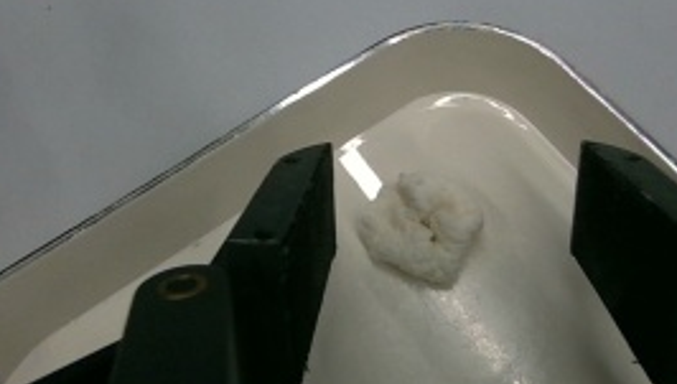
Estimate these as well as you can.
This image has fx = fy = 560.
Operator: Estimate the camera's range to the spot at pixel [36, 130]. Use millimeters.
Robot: 152 mm
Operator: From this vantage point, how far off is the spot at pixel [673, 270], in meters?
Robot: 0.064 m
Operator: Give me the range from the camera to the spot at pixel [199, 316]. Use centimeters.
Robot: 6.2 cm
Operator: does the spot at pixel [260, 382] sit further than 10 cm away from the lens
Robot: nope
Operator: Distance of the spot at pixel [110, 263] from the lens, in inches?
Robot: 4.9 in
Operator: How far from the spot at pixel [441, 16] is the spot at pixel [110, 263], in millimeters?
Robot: 101 mm
